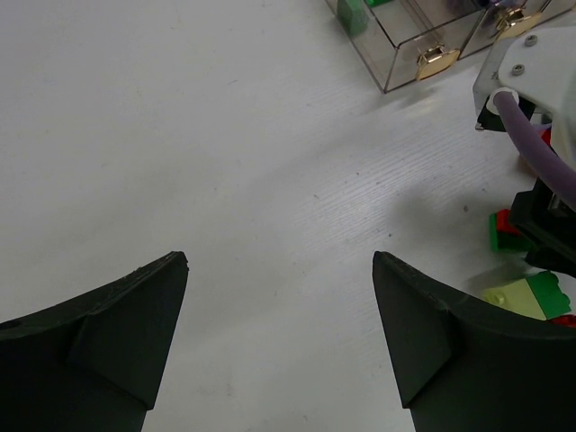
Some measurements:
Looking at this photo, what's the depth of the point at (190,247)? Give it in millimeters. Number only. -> 314
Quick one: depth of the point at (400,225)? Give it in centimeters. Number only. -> 30.7
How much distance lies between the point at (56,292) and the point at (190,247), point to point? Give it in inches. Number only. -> 5.0
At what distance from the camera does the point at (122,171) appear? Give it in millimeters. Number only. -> 337
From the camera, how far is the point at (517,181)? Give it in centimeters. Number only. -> 31.0
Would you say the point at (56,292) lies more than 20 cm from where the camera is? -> yes
